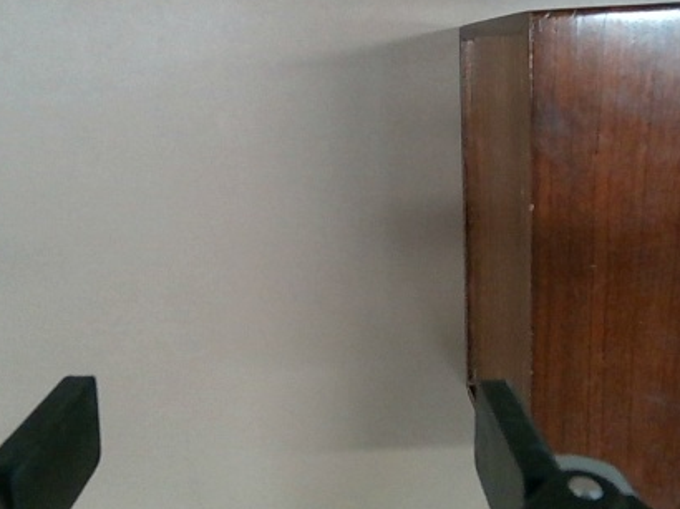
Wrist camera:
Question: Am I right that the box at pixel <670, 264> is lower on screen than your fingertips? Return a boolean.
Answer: false

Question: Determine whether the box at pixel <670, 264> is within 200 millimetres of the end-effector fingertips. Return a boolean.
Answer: false

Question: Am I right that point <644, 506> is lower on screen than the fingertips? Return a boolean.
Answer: true

